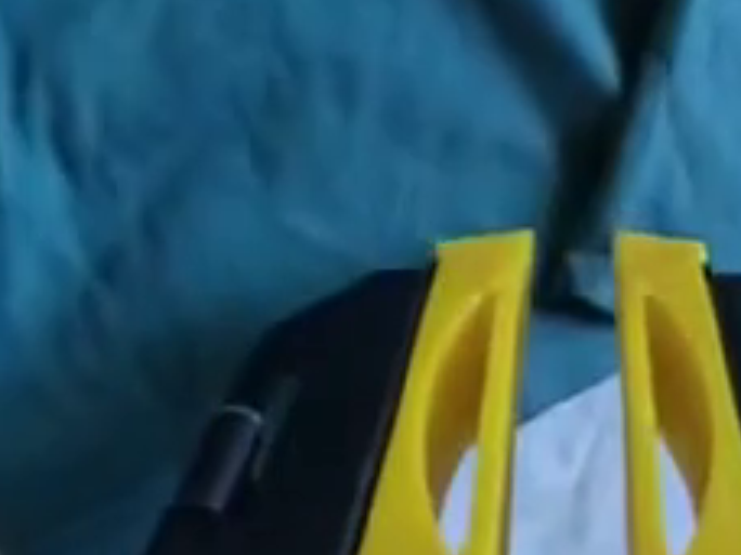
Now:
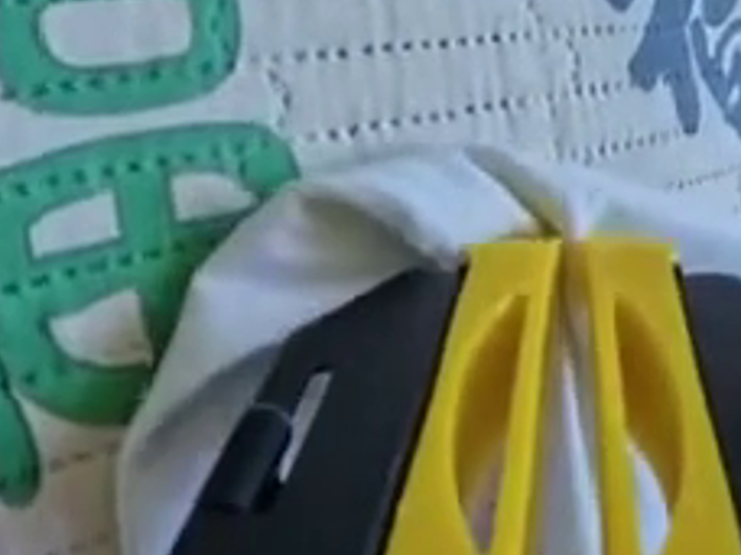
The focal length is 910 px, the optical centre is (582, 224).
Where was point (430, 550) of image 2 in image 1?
moved
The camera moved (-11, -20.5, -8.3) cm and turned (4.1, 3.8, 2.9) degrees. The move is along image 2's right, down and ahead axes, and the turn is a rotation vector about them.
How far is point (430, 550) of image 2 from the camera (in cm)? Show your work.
Match in image 1: it moved, so can't triangulate
Depth ≈ 7.8 cm
